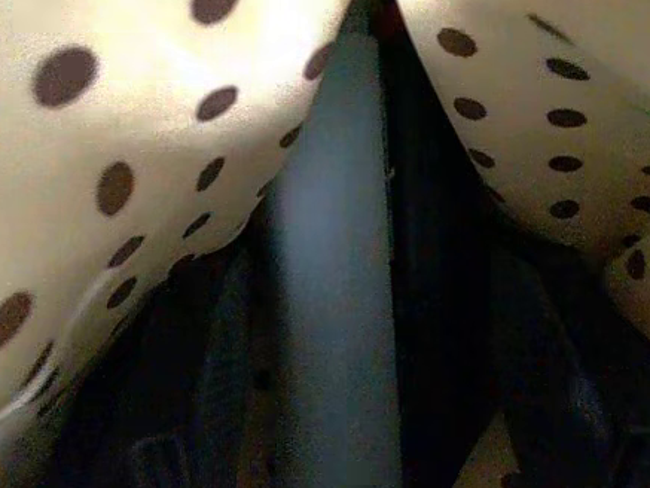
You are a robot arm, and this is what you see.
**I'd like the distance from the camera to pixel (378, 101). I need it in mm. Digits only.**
86

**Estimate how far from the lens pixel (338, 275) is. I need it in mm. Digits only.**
87

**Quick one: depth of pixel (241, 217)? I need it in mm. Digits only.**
86

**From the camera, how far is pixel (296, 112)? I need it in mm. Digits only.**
72

